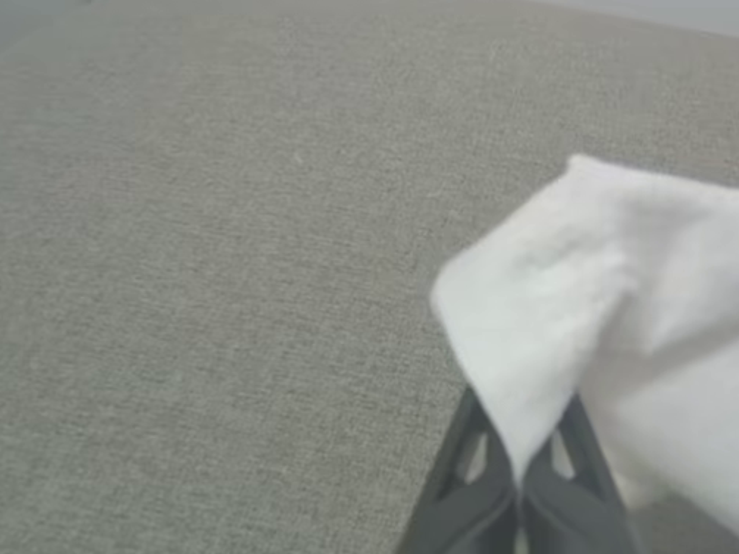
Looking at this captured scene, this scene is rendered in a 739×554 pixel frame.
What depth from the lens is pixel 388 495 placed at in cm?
18.8

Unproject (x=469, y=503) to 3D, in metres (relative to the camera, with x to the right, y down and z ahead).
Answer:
(0.010, 0.024, 0.075)

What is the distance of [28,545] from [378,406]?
0.293 feet

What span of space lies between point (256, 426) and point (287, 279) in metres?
0.058

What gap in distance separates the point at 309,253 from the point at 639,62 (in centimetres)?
23.2

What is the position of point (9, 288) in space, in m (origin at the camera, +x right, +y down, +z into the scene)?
(-0.110, 0.005, 0.260)

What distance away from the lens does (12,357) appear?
0.779 ft

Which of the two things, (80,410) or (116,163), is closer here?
(80,410)

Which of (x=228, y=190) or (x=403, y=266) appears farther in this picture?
(x=228, y=190)

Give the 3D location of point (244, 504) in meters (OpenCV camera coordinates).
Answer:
(-0.031, 0.058, 0.192)

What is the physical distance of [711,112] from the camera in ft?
1.080

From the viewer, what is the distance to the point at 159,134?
1.072ft

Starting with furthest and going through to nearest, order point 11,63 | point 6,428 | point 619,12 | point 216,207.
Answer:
point 619,12 > point 11,63 > point 216,207 > point 6,428

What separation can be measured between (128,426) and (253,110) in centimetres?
16.8

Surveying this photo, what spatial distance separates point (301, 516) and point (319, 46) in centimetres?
27.2

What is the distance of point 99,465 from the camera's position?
207 millimetres

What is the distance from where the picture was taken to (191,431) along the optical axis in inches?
8.28

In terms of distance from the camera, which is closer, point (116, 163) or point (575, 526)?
point (575, 526)

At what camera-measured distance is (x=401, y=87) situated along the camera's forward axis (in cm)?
35.0

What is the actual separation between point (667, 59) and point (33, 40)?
333 mm

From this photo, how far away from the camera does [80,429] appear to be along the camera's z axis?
8.48 inches

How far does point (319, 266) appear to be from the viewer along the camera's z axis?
254mm

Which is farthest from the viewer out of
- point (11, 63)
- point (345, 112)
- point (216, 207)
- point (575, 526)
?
point (11, 63)
